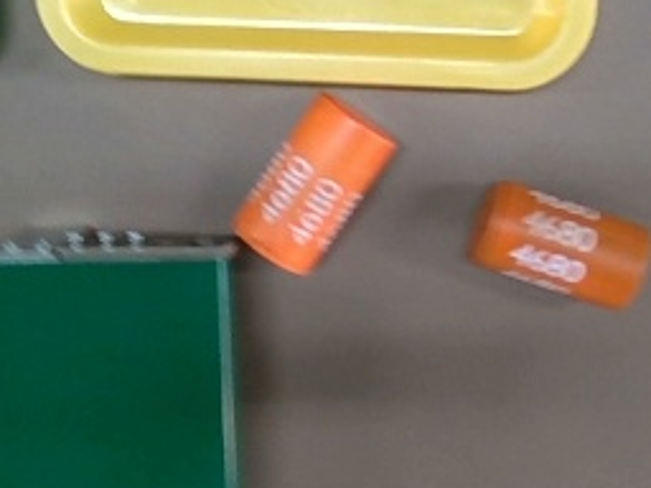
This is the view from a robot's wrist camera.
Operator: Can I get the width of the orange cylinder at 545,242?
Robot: I'd say 4.3 centimetres.
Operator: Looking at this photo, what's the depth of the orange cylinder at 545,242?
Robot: 47.9 centimetres, roughly.
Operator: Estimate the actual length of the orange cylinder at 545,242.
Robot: It comes to about 8.5 centimetres.
